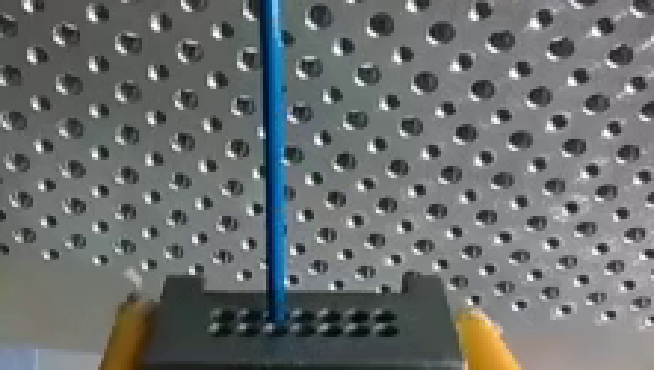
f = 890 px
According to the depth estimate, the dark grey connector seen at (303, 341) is 11.8 cm from the camera.
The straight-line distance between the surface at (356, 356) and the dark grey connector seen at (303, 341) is 0.8 cm.
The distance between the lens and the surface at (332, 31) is 29.2 cm.
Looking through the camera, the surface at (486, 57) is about 30.1 cm away.
